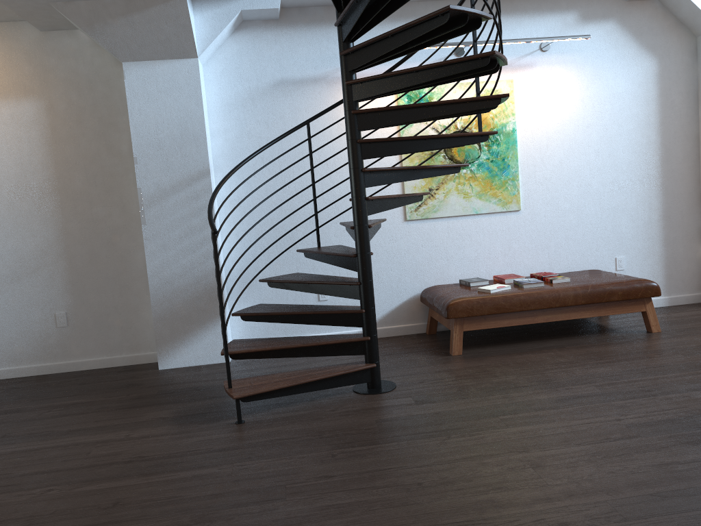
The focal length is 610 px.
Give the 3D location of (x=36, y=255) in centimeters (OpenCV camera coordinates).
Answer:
(-270, -6, 523)

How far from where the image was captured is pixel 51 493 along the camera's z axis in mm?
2942

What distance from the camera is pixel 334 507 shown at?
101 inches

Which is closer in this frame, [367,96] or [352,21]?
[352,21]

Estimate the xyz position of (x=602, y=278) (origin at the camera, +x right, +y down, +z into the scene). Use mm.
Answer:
(2136, 131, 5155)

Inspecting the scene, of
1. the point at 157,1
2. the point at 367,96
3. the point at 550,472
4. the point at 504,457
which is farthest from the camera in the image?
the point at 157,1

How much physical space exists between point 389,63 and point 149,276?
280 centimetres

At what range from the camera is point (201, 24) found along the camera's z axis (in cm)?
493

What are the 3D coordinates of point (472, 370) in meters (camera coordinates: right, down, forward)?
(0.88, 0.77, 4.36)

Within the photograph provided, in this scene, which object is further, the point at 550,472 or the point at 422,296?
the point at 422,296

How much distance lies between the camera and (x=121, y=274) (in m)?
5.32

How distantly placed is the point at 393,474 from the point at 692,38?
5216 millimetres

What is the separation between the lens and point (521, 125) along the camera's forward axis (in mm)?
5618

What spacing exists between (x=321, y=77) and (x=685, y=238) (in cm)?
383

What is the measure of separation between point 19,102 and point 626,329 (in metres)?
5.48

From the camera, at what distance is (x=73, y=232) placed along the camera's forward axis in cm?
525

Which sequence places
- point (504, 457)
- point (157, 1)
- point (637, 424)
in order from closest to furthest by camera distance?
point (504, 457), point (637, 424), point (157, 1)

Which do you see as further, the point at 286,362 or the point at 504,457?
the point at 286,362

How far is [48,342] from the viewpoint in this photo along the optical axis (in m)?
5.31

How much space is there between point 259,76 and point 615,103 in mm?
3318

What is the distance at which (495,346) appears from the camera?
195 inches

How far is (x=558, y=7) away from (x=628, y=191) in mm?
1833

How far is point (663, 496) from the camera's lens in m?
2.44
